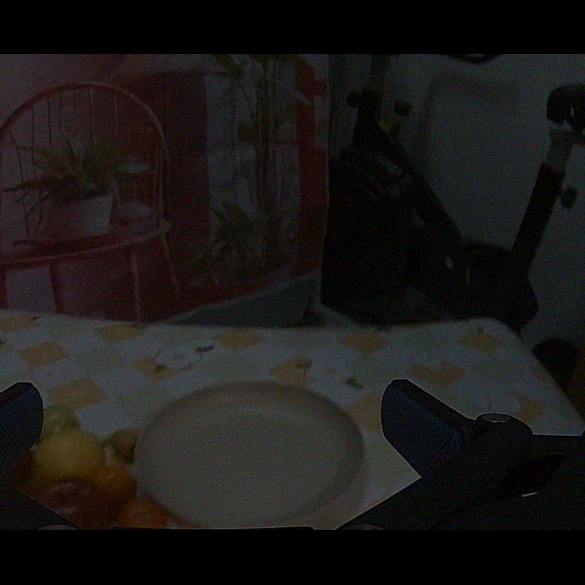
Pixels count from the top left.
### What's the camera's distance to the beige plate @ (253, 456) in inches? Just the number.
18.0

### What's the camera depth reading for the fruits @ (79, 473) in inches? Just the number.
14.8

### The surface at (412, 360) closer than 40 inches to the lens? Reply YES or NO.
YES

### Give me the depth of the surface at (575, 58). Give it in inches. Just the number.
45.8

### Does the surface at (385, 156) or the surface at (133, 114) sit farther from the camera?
surface at (385, 156)

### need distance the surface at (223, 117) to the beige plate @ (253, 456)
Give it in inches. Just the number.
37.8

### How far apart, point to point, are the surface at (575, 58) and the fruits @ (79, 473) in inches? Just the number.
57.1

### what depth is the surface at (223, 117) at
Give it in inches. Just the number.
47.9

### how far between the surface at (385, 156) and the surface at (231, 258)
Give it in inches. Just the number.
20.8

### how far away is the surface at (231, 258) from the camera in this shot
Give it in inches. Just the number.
54.0

